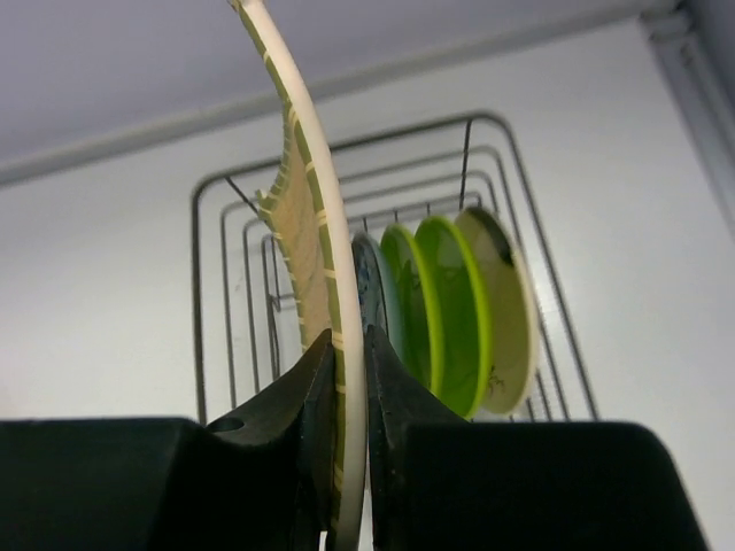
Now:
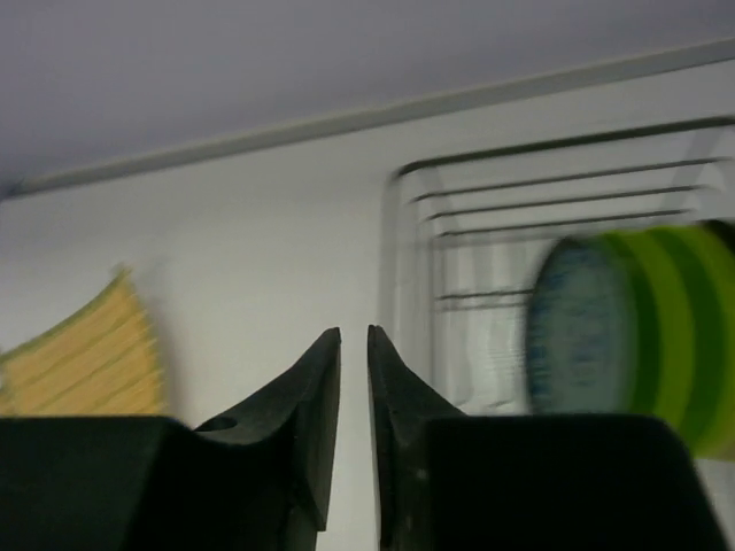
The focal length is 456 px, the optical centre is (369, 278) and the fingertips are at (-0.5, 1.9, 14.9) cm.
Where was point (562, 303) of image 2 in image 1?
[370, 293]
